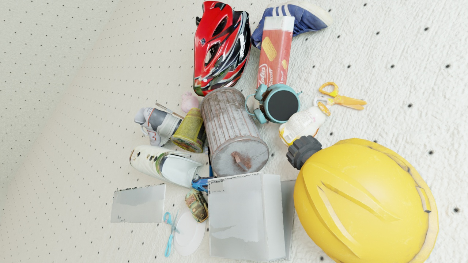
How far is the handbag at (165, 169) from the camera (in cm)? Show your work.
Edges: (130, 153), (196, 173)
Real span parallel to the image plane: about 19.6 cm
Span in pixels = sqrt((196 - 130)^2 + (173 - 153)^2) = 69 px
Focal length: about 340 px
Distance = focal length * real span / span in pixels = 340 * 19.6 / 69 = 96.6 cm
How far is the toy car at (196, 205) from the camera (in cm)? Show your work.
Edges: (189, 190), (206, 219)
Real span parallel to the image plane: about 8.6 cm
Span in pixels = sqrt((206 - 189)^2 + (219 - 190)^2) = 34 px
Distance = focal length * real span / span in pixels = 340 * 8.6 / 34 = 86.0 cm
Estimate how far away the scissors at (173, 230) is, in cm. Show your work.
Edges: (167, 211), (167, 257)
Real span parallel to the image plane: about 12.6 cm
Span in pixels = 257 - 211 = 46 px
Distance = focal length * real span / span in pixels = 340 * 12.6 / 46 = 93.1 cm
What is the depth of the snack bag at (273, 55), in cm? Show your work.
Edges: (279, 16), (270, 85)
Real span parallel to the image plane: about 16.4 cm
Span in pixels = sqrt((279 - 270)^2 + (85 - 16)^2) = 70 px
Distance = focal length * real span / span in pixels = 340 * 16.4 / 70 = 79.7 cm
